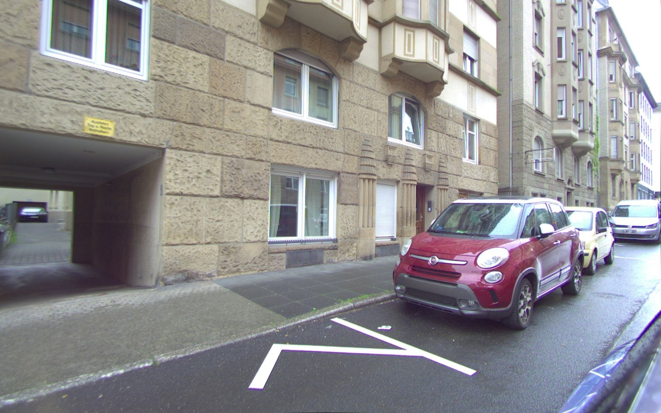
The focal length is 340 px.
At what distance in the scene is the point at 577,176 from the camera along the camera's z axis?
72.7 ft

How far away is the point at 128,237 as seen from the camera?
7.84 m

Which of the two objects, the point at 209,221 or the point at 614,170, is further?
the point at 614,170

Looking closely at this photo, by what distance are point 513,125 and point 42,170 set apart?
18.8 meters

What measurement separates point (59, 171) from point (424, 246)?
9.71m

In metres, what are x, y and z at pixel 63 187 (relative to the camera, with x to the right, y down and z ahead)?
(-9.48, -0.54, 12.33)

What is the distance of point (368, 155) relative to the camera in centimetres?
898

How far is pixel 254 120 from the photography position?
6963 millimetres

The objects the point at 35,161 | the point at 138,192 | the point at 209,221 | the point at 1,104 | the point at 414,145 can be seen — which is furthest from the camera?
the point at 414,145

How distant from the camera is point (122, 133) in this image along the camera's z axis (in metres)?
5.41

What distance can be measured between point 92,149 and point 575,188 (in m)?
25.5

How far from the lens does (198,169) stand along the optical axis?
619cm

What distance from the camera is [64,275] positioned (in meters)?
9.36

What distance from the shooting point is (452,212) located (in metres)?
5.97

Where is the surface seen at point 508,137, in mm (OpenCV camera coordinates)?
(9160, -3130, 17184)

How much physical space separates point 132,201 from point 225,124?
3.08m

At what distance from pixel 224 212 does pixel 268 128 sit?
6.37ft

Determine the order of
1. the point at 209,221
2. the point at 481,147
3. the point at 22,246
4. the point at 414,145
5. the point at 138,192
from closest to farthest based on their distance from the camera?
the point at 209,221 < the point at 138,192 < the point at 414,145 < the point at 481,147 < the point at 22,246

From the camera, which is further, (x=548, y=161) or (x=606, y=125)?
(x=606, y=125)

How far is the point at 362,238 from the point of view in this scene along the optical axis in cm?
884

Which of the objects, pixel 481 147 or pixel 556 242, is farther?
pixel 481 147

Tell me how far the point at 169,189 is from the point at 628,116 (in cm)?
4512

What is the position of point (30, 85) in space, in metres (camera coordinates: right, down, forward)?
(-4.07, -1.55, 4.70)
